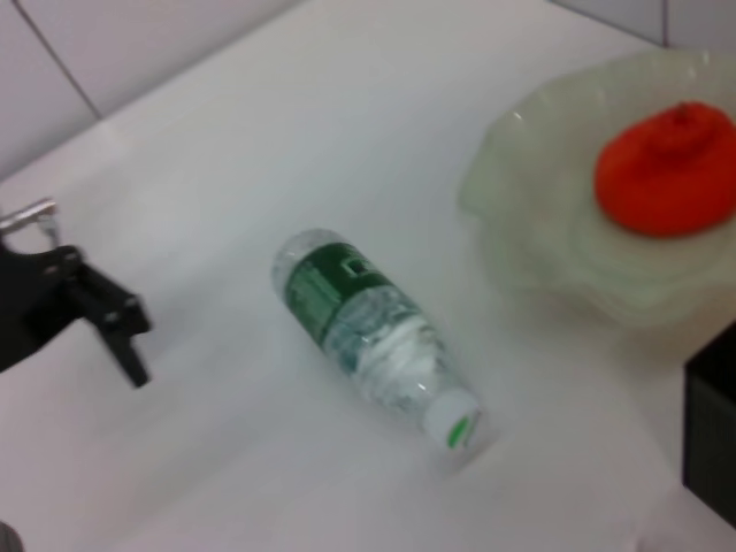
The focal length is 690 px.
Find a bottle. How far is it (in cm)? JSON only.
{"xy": [368, 334], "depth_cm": 38.7}
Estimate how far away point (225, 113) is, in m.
0.710
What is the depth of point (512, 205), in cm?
44.9
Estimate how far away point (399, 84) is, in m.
0.646
